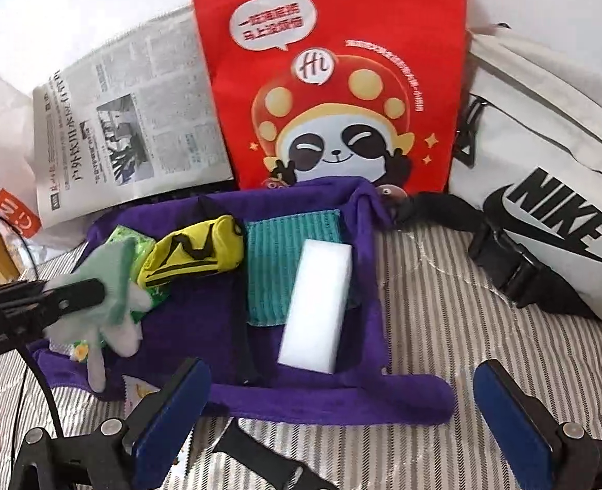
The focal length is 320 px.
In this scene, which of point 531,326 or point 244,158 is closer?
point 531,326

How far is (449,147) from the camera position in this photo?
26.6cm

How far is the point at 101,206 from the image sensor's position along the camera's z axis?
0.34 m

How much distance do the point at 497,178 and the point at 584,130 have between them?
0.09 meters

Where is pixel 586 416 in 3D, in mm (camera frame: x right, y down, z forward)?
(210, 126, 138)

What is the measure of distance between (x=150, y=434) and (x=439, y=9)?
300 millimetres

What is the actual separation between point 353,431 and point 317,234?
6.74 inches

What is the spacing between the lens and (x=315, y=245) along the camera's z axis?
0.20 metres

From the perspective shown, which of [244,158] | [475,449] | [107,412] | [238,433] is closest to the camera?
[475,449]

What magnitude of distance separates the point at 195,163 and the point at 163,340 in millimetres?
184

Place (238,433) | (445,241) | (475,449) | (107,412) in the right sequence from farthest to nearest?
(445,241) → (107,412) → (238,433) → (475,449)

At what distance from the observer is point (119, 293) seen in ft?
0.65

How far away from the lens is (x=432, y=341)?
21.8 cm

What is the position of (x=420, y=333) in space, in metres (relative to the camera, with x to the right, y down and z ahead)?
(0.091, 0.068, 0.225)

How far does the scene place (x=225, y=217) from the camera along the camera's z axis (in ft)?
0.98

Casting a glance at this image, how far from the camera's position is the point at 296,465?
0.17m

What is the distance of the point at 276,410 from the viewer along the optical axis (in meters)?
0.18

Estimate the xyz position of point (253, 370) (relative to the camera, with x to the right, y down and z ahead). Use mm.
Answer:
(-35, 85, 206)

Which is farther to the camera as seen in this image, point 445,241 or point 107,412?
point 445,241

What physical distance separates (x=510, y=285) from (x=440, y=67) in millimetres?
193

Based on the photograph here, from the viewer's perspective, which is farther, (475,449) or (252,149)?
(252,149)

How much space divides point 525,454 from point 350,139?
274 millimetres

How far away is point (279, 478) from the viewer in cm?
16.5
